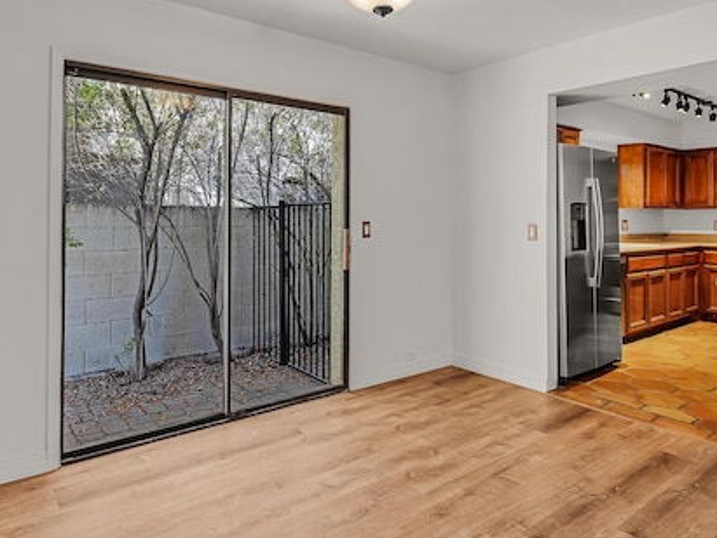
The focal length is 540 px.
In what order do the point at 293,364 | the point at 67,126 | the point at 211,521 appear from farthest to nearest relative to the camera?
the point at 293,364
the point at 67,126
the point at 211,521

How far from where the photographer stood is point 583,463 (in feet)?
9.61

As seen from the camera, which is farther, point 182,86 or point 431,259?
point 431,259

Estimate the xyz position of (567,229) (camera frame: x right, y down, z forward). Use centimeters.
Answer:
(165, -32, 422)

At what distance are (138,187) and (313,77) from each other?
1439 millimetres

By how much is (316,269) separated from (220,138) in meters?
1.23

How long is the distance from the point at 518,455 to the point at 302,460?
1.18 meters

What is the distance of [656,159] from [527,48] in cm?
358

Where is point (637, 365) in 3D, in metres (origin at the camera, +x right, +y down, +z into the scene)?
(2.44, 0.83, 4.75)

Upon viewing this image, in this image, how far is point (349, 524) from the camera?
7.84ft

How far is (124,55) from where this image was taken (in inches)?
117

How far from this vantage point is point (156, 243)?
10.8ft

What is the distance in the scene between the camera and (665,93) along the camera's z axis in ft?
16.6

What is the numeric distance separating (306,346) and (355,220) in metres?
1.02

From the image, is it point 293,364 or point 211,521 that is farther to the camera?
point 293,364

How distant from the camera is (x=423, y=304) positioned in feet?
15.1

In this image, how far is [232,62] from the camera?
133 inches

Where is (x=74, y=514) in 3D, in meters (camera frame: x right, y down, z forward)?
(-1.25, 1.07, 2.48)

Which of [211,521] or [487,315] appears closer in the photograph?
[211,521]

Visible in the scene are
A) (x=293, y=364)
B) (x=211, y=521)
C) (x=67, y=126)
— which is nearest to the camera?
(x=211, y=521)

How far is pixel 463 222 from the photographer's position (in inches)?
184

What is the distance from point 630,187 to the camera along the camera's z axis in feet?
21.5

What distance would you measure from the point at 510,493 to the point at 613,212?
9.69 feet
